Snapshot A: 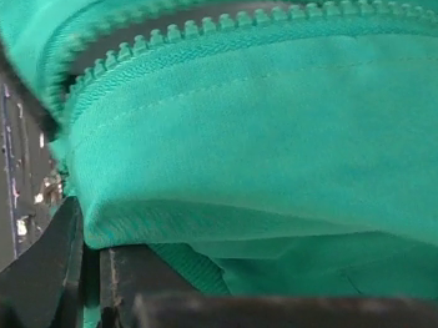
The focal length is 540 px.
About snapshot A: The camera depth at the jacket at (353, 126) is 106 millimeters.
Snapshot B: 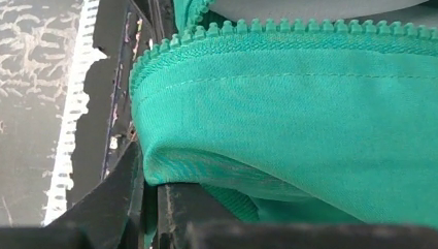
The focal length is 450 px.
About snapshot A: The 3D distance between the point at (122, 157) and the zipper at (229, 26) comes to 34 millimeters.
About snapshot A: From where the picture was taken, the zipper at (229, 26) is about 109 millimeters away.
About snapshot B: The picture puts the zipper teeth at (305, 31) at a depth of 103 millimeters.
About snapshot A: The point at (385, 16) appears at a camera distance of 113 millimeters.
